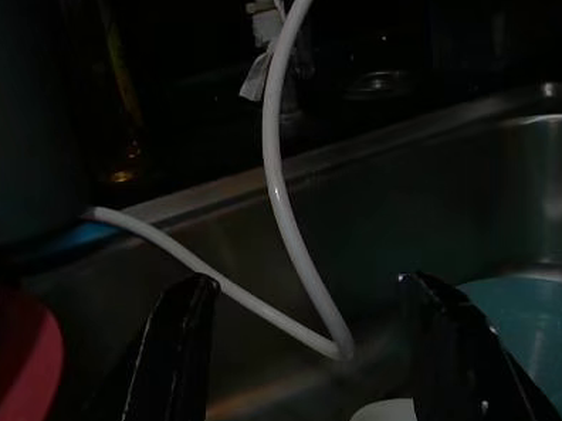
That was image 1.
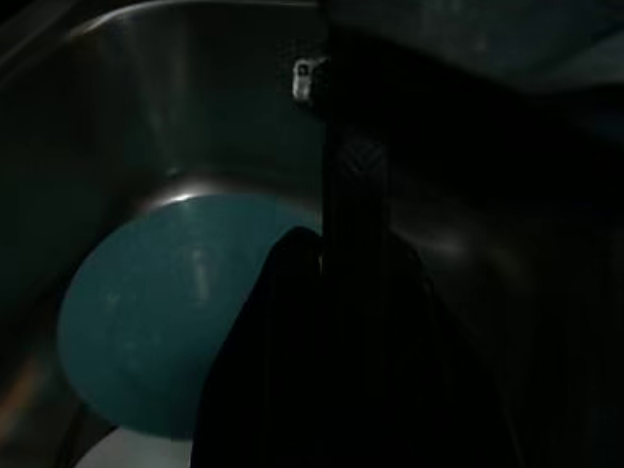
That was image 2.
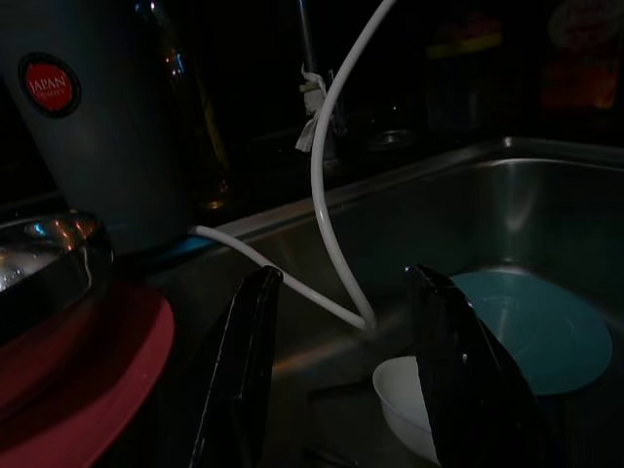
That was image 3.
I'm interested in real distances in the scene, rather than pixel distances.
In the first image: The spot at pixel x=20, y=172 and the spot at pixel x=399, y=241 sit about 31.2 centimeters from each other.
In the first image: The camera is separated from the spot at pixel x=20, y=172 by 35.9 centimeters.
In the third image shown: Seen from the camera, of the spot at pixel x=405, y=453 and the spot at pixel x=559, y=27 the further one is the spot at pixel x=559, y=27.
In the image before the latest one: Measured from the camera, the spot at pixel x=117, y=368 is 44.3 centimeters away.
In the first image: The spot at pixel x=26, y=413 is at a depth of 20.1 centimeters.
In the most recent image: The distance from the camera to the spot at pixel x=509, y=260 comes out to 54.7 centimeters.
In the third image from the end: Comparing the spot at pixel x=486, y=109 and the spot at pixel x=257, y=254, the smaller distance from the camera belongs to the spot at pixel x=257, y=254.
